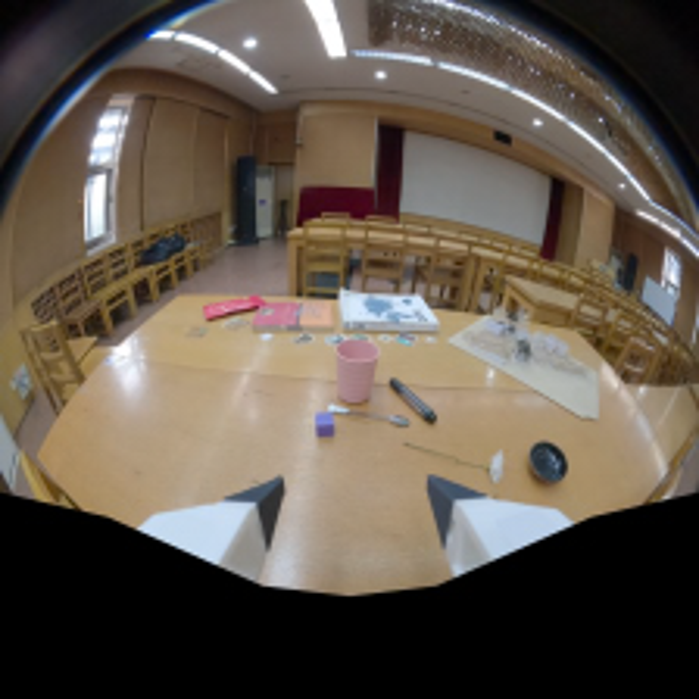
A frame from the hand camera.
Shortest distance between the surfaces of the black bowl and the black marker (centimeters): 19.5cm
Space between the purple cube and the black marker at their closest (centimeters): 15.2cm
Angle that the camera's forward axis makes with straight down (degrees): 58 degrees
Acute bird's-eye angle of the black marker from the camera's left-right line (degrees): 58 degrees
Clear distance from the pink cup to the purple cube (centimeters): 6.5cm
